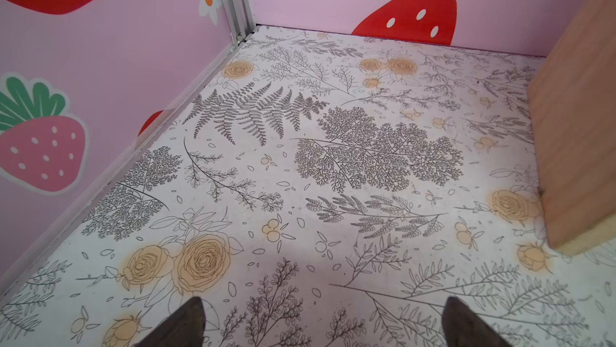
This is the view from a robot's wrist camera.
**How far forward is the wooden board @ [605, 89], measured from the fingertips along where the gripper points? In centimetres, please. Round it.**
approx. 10 centimetres

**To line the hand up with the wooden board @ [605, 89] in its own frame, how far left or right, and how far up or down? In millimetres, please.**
right: 188 millimetres, up: 62 millimetres

